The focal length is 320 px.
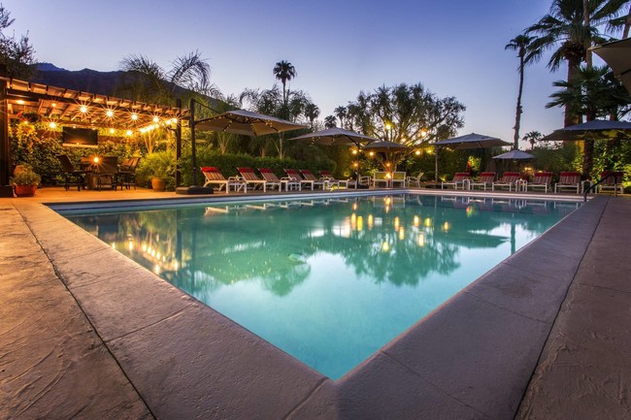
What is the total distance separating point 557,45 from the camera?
56.1 ft

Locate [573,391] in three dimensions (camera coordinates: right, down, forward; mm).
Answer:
(834, 588, 1041)

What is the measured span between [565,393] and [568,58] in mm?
20549

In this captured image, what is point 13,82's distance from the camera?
7410 mm

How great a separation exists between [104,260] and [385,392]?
2526mm

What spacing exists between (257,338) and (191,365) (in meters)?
0.31

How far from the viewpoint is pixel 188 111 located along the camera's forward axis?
34.9 feet

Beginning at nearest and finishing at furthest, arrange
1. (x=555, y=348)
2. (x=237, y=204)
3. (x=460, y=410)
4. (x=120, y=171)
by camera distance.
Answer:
(x=460, y=410) < (x=555, y=348) < (x=237, y=204) < (x=120, y=171)

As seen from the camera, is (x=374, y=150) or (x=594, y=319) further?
(x=374, y=150)

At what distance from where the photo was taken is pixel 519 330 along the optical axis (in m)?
1.51

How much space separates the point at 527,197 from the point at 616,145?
17.9ft

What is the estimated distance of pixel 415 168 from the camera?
21.2 m

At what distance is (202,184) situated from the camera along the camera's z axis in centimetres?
1204

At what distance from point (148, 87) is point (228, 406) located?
15.2 metres

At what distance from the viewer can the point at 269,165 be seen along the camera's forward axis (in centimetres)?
1405

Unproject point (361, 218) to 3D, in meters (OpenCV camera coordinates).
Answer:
(1.02, 0.19, 7.14)

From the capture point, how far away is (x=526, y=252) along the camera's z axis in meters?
2.91

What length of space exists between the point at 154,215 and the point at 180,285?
4.67 metres

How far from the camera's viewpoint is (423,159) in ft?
68.7

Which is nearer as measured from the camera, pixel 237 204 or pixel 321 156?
pixel 237 204

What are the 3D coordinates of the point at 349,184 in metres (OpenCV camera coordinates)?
(1.76, -1.29, 16.41)

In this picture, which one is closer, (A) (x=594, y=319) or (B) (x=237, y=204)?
(A) (x=594, y=319)

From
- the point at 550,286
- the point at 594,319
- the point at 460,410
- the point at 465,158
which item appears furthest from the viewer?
the point at 465,158
